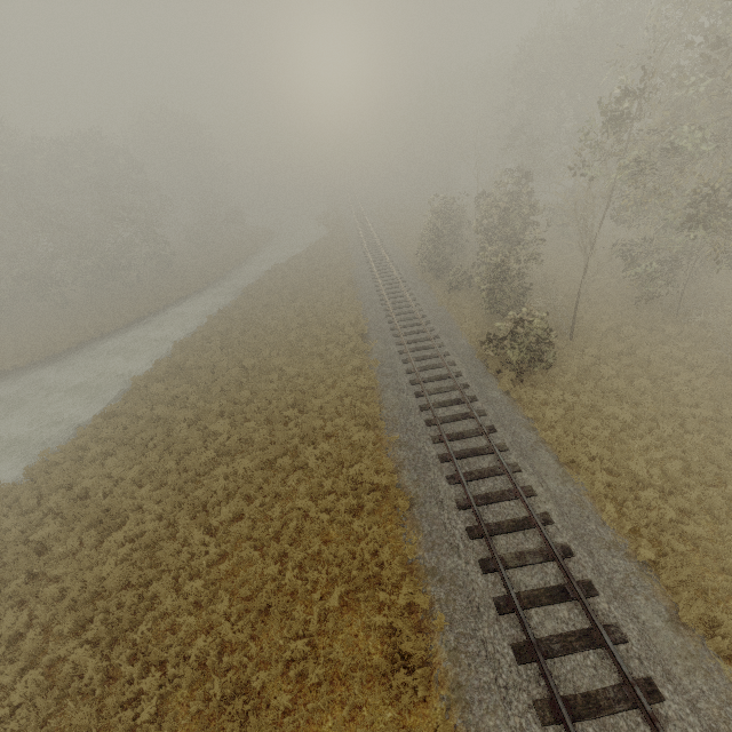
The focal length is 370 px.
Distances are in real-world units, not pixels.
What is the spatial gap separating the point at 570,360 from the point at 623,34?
25452mm

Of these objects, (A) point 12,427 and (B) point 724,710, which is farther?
(A) point 12,427

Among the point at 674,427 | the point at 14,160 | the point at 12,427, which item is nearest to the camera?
the point at 674,427

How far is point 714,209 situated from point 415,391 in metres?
13.0

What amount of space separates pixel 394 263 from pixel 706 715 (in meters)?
31.2

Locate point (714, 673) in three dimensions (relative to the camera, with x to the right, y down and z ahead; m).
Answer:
(7.24, 6.38, 7.61)

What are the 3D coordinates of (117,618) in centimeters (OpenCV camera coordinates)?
(-726, 736, 1068)

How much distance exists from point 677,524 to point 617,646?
15.8 feet

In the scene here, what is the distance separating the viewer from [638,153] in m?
13.8

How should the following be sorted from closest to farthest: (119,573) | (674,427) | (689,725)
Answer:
(689,725) < (119,573) < (674,427)

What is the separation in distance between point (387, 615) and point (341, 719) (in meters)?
2.32

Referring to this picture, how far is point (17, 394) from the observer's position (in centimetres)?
2417

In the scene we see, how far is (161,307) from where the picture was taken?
34312 millimetres

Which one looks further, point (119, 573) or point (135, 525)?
point (135, 525)

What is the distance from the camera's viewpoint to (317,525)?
1198cm

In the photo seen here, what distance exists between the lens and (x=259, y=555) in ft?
38.8

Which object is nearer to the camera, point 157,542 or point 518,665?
point 518,665

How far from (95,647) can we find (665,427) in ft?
63.6

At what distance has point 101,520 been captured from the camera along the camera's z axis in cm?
1376

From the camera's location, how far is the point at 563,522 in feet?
34.9

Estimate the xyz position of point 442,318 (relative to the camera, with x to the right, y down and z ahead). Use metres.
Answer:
(4.81, -3.00, 23.14)
